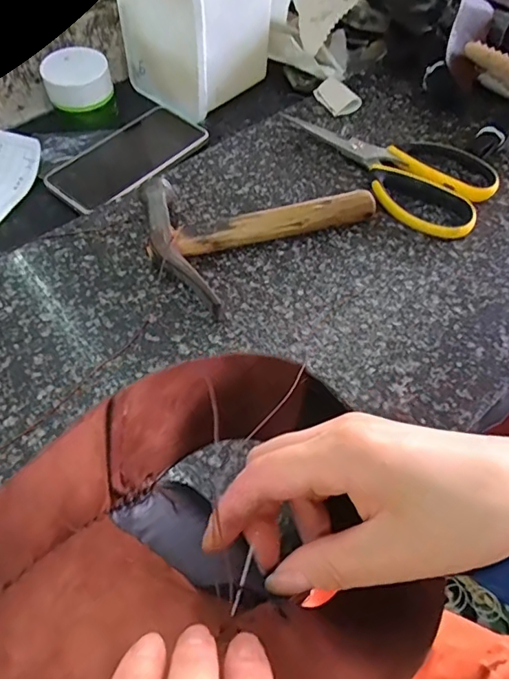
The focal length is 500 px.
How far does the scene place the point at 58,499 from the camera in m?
0.207

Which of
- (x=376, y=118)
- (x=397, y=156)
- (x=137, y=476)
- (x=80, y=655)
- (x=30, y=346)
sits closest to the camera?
(x=80, y=655)

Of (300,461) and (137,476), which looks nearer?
(300,461)

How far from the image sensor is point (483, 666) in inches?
15.57

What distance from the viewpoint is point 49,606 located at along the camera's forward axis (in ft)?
0.631

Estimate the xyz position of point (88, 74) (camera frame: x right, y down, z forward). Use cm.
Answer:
(-16.5, -26.3, 49.3)

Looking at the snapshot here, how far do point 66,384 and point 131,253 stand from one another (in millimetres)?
127

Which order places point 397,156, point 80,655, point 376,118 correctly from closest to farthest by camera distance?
1. point 80,655
2. point 397,156
3. point 376,118

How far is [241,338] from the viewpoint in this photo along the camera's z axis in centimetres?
37.8

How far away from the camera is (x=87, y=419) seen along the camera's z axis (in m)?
0.222

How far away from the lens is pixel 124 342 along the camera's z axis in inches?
14.84

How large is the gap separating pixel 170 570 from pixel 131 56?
53.2 cm

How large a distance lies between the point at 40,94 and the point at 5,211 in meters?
0.153

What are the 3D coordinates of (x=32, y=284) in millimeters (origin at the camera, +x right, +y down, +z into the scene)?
(-180, -44, 405)

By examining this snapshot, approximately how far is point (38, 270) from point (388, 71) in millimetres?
437

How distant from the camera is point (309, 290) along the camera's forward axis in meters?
0.403

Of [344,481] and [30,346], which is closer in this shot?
[344,481]

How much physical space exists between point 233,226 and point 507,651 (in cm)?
41.8

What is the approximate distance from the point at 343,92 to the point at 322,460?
1.475 feet

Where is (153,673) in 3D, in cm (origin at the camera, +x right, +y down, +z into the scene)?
(-3.4, 11.1, 16.6)

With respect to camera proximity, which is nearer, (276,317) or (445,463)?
(445,463)

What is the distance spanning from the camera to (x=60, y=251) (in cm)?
42.3

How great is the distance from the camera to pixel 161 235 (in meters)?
0.400
